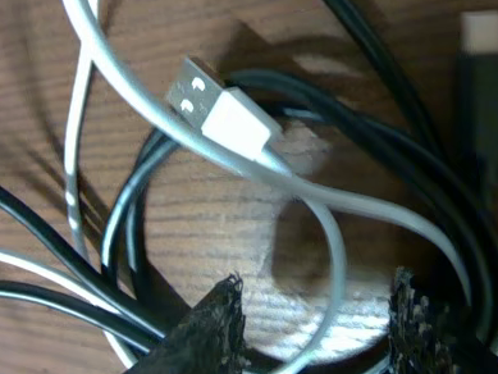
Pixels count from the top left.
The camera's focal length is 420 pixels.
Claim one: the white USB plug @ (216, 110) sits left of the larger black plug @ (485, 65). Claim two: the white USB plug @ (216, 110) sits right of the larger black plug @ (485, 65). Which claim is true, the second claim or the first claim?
the first claim
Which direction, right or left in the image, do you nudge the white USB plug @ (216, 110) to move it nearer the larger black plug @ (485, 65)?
right
